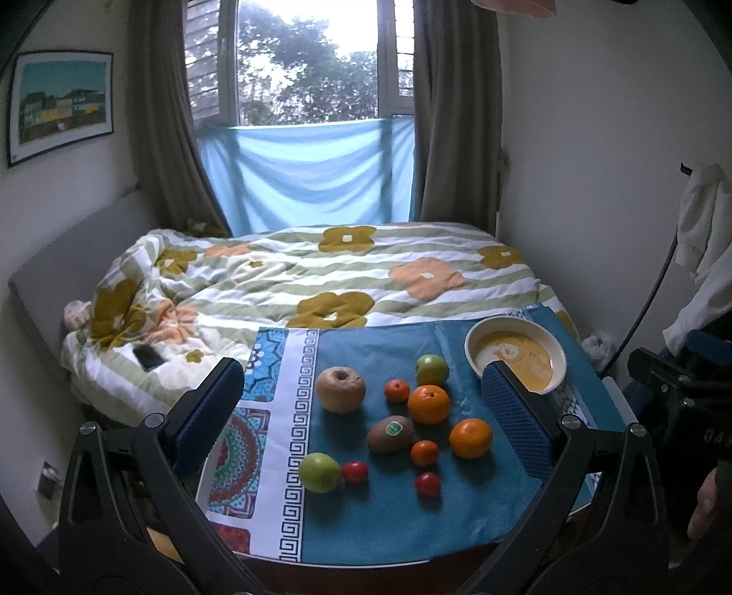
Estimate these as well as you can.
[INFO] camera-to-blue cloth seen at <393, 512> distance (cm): 25.1
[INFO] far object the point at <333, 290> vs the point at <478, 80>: point at <478, 80>
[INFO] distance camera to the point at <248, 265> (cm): 112.3
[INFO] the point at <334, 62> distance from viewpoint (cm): 127.3
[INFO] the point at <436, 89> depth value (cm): 118.6
